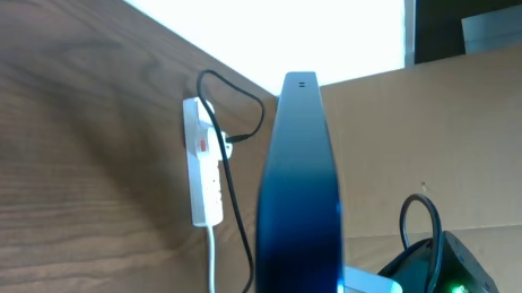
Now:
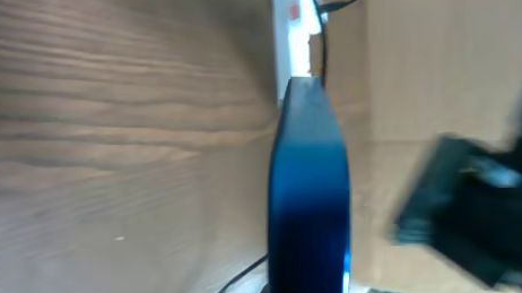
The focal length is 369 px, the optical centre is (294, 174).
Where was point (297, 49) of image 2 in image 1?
[207, 175]
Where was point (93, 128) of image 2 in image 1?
[1, 271]
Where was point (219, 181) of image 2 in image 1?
out of view
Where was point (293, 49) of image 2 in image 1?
[203, 176]
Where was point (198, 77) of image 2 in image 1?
[110, 211]
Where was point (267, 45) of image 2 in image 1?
[179, 173]
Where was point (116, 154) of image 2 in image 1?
[24, 292]
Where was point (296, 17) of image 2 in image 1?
[205, 149]
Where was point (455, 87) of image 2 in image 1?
[359, 190]
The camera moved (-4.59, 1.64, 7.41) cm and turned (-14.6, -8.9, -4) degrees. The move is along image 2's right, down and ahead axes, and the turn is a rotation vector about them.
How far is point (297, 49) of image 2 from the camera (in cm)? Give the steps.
In image 1: (207, 175)
Lens distortion: small
Corrected for the turn = (207, 175) rotated by (14.6, 8.9, 4) degrees = (268, 76)
Parallax in x = 268 - 297 = -29 px
Pixels from centre = 268 - 294 = -26 px
Depth = (focal length * move right - pixels from centre * move ahead) / parallax = (369 * (-4.59) - (-26) * 7.41) / (-29) = (-1693.71 - (-192.66)) / (-29) = -1501.05 / (-29) = 51.8 cm
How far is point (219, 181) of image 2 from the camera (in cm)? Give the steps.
In image 1: out of view, so can't triangulate
Depth by eye ≈ 40.6 cm
